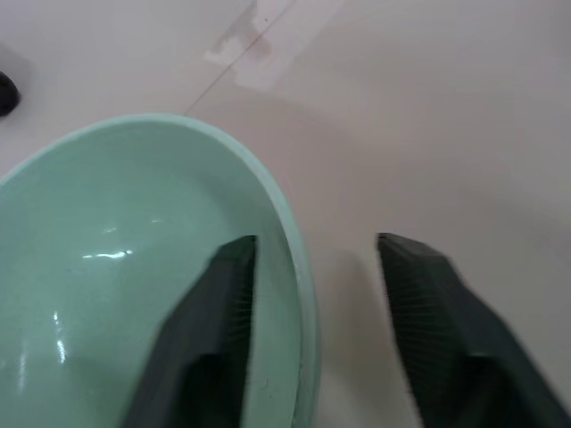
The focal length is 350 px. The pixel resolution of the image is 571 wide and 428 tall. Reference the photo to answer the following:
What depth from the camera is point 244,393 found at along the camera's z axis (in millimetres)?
73

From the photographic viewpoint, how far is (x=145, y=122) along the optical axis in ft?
0.35

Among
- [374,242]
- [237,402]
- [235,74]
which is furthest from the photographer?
[235,74]

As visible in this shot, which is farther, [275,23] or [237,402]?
[275,23]

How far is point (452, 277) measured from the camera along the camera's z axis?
74mm

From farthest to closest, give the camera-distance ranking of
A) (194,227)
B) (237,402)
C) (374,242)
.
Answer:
(194,227), (374,242), (237,402)

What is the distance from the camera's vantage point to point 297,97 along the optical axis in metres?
0.17

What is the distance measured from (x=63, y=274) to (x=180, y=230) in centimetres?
5.2

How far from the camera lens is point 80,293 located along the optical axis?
0.14 m

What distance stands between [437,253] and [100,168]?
0.379 ft

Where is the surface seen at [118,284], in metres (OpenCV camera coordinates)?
(-0.069, 0.028, 0.143)

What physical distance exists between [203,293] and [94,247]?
9.5 cm

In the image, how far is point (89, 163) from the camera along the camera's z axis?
0.412 ft

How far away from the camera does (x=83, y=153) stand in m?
0.12

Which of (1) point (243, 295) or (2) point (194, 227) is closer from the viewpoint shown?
(1) point (243, 295)

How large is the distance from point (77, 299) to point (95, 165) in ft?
0.19

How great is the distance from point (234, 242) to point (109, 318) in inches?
3.53

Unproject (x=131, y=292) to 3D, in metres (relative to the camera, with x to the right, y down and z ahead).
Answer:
(-0.063, 0.031, 0.143)

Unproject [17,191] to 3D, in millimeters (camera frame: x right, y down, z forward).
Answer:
(-97, -9, 125)

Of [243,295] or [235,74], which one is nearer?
[243,295]

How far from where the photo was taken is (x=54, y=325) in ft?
0.46

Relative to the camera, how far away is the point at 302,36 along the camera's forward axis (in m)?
0.19
